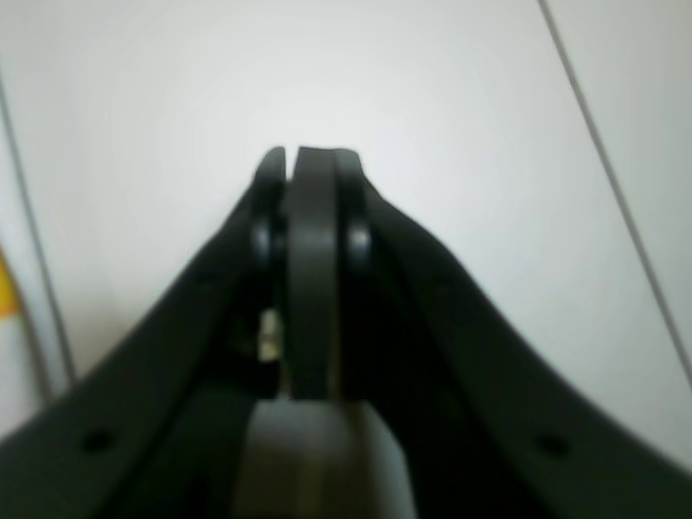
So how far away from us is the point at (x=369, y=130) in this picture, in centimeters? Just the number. 13.1
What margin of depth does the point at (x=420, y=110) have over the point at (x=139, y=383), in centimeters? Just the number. 6.7
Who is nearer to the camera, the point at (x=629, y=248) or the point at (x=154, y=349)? point at (x=154, y=349)
